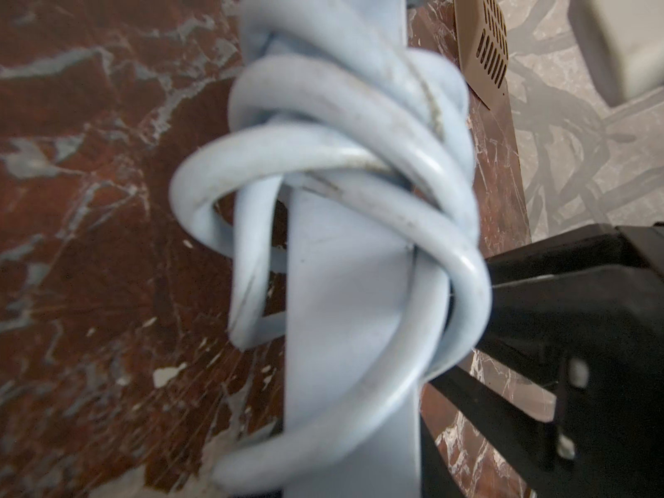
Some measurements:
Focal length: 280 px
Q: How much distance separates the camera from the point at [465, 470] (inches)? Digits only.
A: 7.8
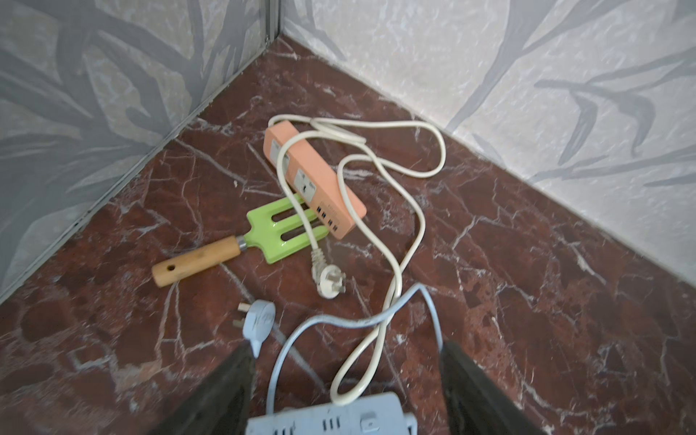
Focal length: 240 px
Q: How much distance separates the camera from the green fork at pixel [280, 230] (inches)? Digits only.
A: 12.0
